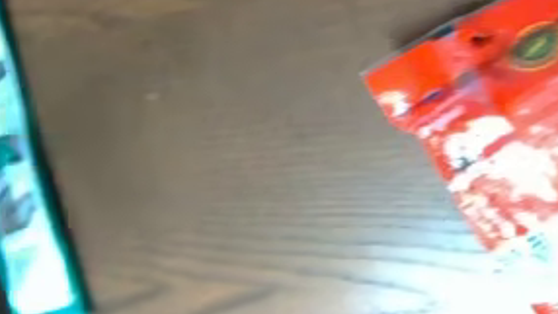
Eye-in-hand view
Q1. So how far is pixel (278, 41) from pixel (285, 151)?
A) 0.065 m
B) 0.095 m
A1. A

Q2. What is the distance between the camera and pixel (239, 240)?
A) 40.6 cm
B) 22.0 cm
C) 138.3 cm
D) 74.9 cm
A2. A

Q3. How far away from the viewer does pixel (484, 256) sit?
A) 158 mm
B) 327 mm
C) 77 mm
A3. B

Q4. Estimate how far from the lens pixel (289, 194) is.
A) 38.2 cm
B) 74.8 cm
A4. A

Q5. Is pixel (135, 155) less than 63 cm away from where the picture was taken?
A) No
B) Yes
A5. B

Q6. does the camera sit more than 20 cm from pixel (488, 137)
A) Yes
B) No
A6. A

